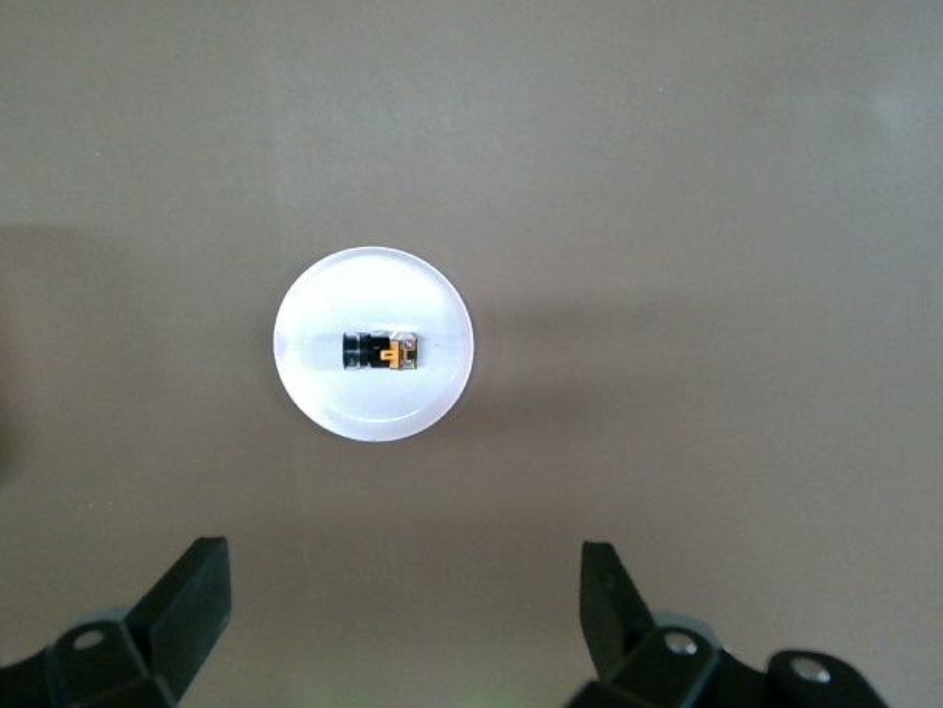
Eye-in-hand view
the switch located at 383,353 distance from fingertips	0.38 m
